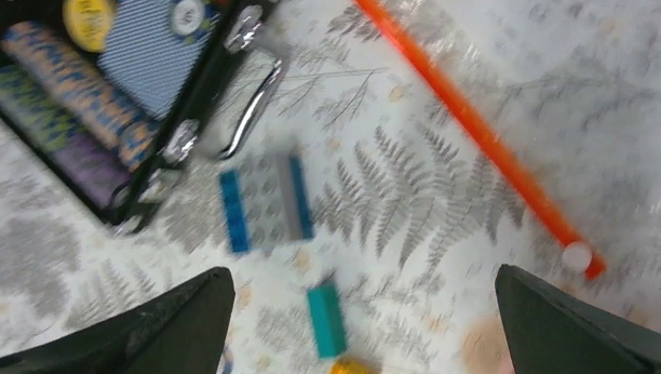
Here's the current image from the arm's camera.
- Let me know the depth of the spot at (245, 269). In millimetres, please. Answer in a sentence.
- In camera coordinates, the spot at (245, 269) has a depth of 379 millimetres.
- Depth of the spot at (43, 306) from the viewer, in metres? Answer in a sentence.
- The camera is separated from the spot at (43, 306) by 0.478 metres.
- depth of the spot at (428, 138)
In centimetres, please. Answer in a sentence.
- The range from the camera to the spot at (428, 138) is 31.9 centimetres.
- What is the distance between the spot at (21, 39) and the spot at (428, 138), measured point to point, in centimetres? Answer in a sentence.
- The real-world distance between the spot at (21, 39) and the spot at (428, 138) is approximately 35.4 centimetres.
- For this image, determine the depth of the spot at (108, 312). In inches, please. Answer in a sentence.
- Looking through the camera, the spot at (108, 312) is about 17.3 inches away.
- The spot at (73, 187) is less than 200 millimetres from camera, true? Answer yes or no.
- No
